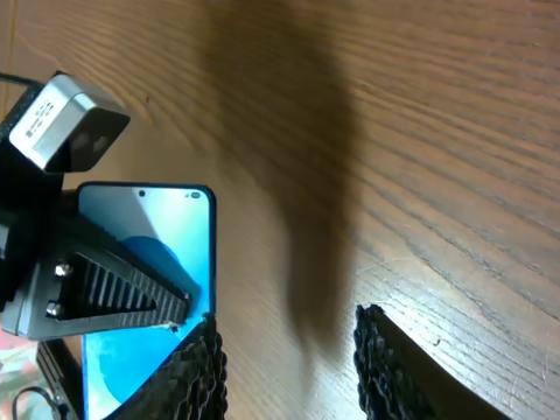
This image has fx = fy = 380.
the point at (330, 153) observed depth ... 250 mm
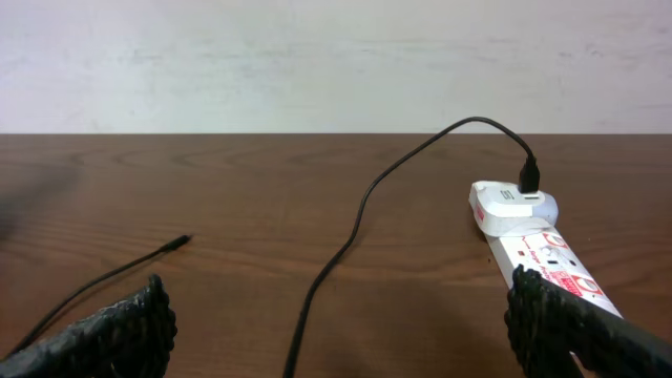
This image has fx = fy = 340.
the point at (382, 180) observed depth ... 475 mm
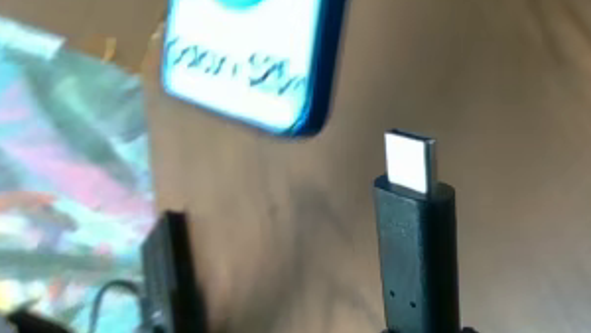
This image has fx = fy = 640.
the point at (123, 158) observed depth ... 1143 mm
